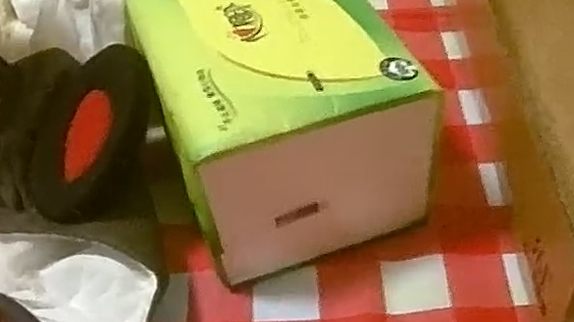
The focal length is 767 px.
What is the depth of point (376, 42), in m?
0.290
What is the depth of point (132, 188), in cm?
31.8
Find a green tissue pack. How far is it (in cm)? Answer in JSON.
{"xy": [280, 106], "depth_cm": 26.6}
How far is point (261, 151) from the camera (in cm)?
26.5
